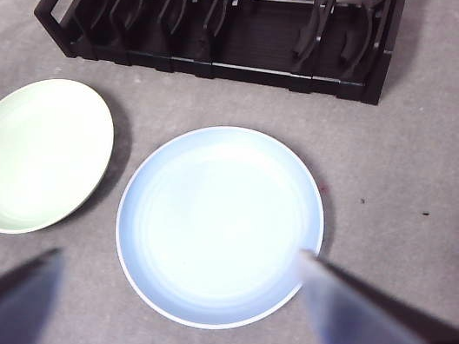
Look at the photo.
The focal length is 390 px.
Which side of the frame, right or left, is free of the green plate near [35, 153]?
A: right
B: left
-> A
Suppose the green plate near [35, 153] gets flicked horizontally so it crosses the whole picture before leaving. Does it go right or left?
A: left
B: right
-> B
